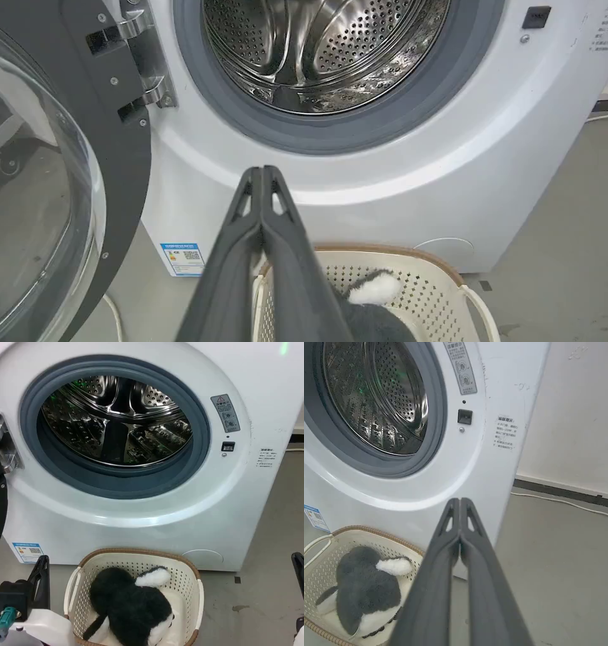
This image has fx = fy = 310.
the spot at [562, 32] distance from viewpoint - 360mm
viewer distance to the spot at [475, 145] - 441mm
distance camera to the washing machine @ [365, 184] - 483mm
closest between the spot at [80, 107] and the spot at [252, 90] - the spot at [80, 107]
